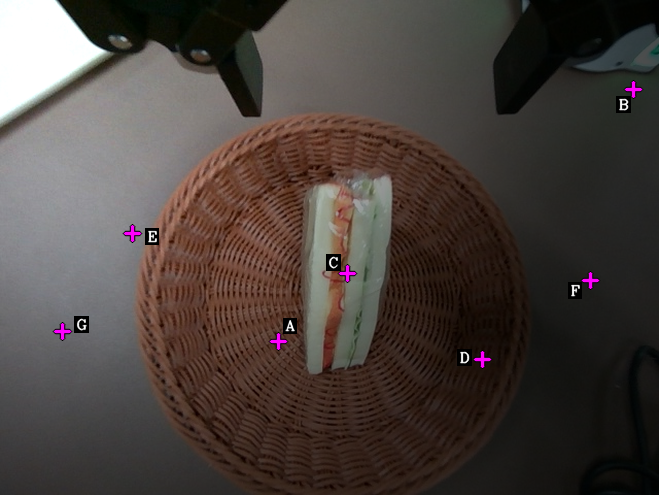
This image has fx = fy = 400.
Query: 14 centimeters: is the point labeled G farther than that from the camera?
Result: Yes.
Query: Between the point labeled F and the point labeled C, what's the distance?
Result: 26.3 centimeters.
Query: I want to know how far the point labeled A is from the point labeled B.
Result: 47.2 centimeters.
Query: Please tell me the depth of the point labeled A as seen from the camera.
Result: 32.1 centimeters.
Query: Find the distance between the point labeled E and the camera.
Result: 34.8 centimeters.
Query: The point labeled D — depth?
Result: 31.3 centimeters.
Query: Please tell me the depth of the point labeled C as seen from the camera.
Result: 26.5 centimeters.
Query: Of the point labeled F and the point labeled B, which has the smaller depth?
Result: The point labeled F.
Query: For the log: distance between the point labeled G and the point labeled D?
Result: 33.7 centimeters.
